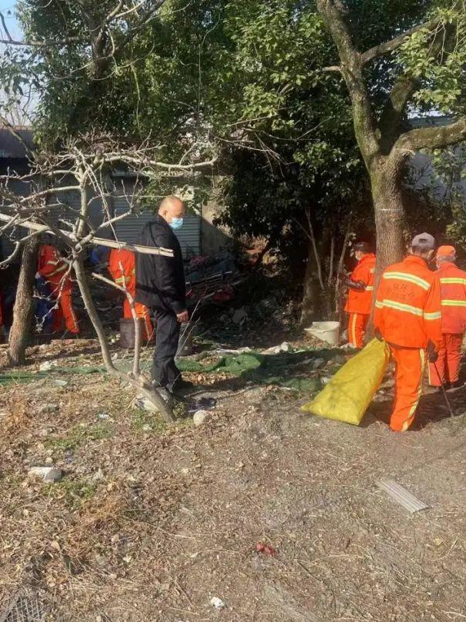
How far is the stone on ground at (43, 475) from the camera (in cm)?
422.7
